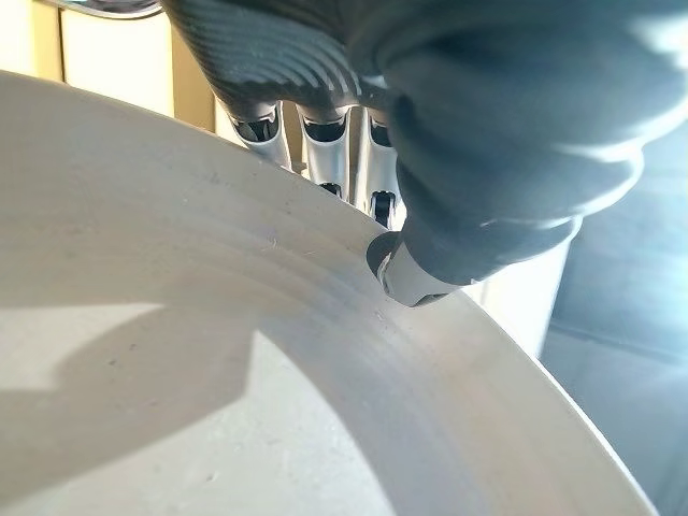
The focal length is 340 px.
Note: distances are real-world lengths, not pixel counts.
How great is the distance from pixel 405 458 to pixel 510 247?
2.51 inches

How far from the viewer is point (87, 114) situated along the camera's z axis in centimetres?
9.2

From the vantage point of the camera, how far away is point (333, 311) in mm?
108

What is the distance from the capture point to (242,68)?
0.068 meters

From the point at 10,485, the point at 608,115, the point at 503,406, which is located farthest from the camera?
the point at 503,406

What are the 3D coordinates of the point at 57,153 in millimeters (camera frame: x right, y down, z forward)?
(-79, -33, 91)

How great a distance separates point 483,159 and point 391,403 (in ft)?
0.241

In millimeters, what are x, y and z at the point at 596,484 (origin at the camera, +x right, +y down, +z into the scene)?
(58, 49, 80)

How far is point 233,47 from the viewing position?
0.210 feet

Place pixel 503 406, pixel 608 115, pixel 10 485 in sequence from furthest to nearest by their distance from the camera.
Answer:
pixel 503 406, pixel 10 485, pixel 608 115

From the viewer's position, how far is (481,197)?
0.055 m

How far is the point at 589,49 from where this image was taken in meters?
0.037

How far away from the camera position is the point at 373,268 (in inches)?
3.88

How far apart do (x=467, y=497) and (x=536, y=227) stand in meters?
0.071

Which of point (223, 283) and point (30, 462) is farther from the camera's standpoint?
point (223, 283)

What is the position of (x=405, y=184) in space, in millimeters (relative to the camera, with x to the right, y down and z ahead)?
(10, -18, 64)

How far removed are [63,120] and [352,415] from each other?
113 millimetres

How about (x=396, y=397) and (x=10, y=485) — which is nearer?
(x=10, y=485)

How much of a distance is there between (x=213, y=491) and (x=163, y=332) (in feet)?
0.139

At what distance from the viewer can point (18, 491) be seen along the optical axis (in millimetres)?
68

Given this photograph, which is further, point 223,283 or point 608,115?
point 223,283

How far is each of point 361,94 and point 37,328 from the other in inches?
3.70

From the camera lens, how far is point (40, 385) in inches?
3.09
